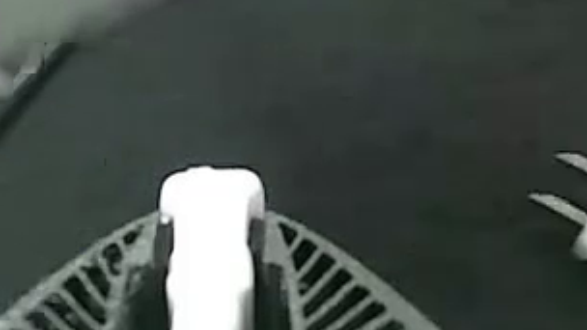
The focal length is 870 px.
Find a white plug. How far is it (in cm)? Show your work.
Pixel: (213, 267)
Opposite edges: (165, 294), (253, 294)
Size in pixels = 253 - 165 = 88 px
Actual size ≈ 1.2 cm
Depth = focal length × actual size / size in pixels = 870 × 1.2 / 88 = 11.9 cm
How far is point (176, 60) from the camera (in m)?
0.267
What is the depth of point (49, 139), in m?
0.259
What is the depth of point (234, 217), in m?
0.125
